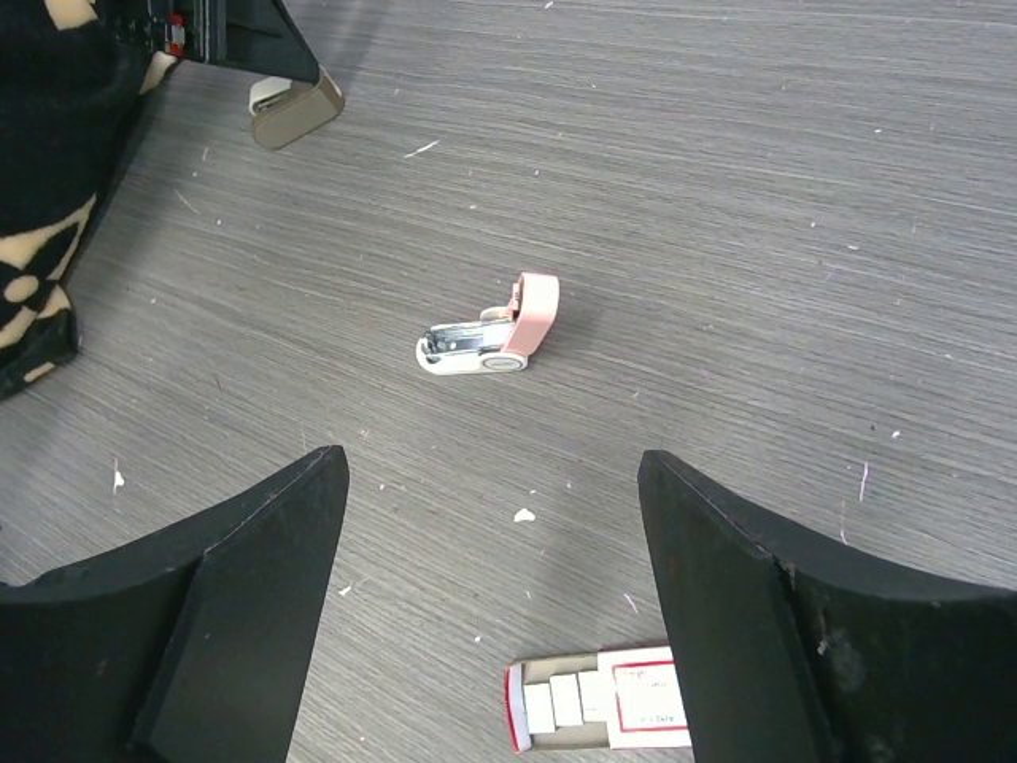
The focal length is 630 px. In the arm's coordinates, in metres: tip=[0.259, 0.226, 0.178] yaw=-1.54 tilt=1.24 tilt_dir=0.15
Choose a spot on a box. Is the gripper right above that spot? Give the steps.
Box: at (630, 692)
Spot straight below the gripper: (609, 536)
Offset right in the picture ≈ 0.006 m
Offset up in the picture ≈ -0.066 m
Picture right, in the arm's axes = (cos(yaw), sin(yaw)) = (cos(-1.54), sin(-1.54)) = (0.031, -1.000)
Picture up, in the arm's axes = (-sin(yaw), cos(yaw)) = (1.000, 0.031)
Move = offset right * picture right + offset up * picture up = 0.006 * (0.031, -1.000) + (-0.066) * (1.000, 0.031) = (-0.066, -0.008) m
Target = tip + move = (0.259, 0.226) + (-0.066, -0.008) = (0.193, 0.218) m
Distance to move = sqrt((-0.066)^2 + (-0.008)^2) = 0.066 m
Lined up (within 0.02 m)? 0.066 >= 0.02, so no
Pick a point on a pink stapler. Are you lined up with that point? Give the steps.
Pink stapler: at (496, 342)
Spot straight below the gripper: (609, 536)
Offset right in the picture ≈ -0.049 m
Offset up in the picture ≈ 0.098 m
Picture right, in the arm's axes = (cos(yaw), sin(yaw)) = (cos(-1.54), sin(-1.54)) = (0.031, -1.000)
Picture up, in the arm's axes = (-sin(yaw), cos(yaw)) = (1.000, 0.031)
Move = offset right * picture right + offset up * picture up = -0.049 * (0.031, -1.000) + 0.098 * (1.000, 0.031) = (0.096, 0.052) m
Target = tip + move = (0.259, 0.226) + (0.096, 0.052) = (0.355, 0.278) m
Distance to move = sqrt(0.096^2 + 0.052^2) = 0.109 m
Lined up (within 0.02 m)? 0.109 >= 0.02, so no
